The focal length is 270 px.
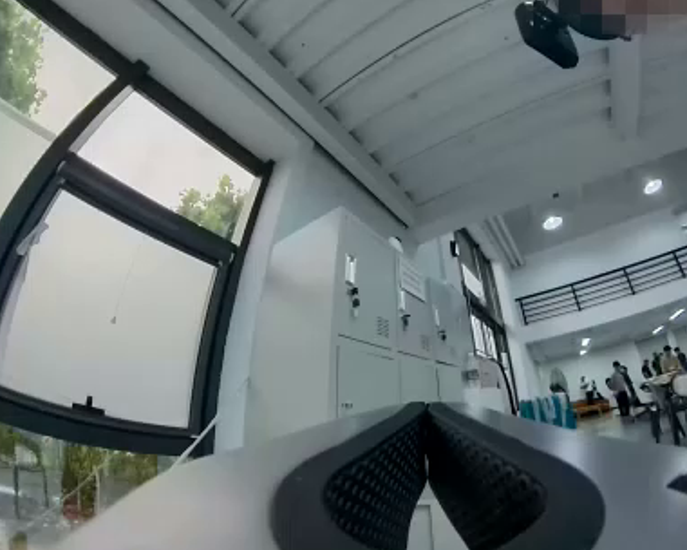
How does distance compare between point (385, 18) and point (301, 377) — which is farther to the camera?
point (385, 18)

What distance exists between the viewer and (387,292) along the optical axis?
38.83 inches

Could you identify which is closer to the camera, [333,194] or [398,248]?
[398,248]

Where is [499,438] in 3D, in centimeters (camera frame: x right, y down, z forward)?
(4.4, 5.1, 6.6)

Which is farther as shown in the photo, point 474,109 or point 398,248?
point 474,109

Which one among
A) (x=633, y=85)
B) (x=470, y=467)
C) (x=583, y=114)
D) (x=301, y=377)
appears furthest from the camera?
(x=583, y=114)

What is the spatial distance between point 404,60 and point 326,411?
1.711 meters

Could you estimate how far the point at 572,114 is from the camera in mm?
1291

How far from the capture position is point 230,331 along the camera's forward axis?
1178mm

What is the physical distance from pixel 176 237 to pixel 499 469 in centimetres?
135.7

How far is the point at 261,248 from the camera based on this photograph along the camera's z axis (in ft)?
4.184

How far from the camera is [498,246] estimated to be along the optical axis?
5.205 metres

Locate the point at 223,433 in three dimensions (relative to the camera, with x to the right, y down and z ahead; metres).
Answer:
(-0.480, 0.588, 0.971)

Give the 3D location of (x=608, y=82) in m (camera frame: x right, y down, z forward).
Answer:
(1.626, -1.310, 0.998)

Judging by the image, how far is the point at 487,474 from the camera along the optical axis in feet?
0.202

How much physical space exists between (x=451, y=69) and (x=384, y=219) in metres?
1.168

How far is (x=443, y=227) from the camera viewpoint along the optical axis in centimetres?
219.8

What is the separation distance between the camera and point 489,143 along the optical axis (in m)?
1.681

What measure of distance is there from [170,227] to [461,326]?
1.550m

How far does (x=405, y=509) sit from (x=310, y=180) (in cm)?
162.6

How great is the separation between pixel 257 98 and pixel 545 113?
182.2 cm

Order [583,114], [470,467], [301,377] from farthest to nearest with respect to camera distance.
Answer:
[583,114]
[301,377]
[470,467]

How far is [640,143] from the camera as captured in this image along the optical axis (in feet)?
3.446
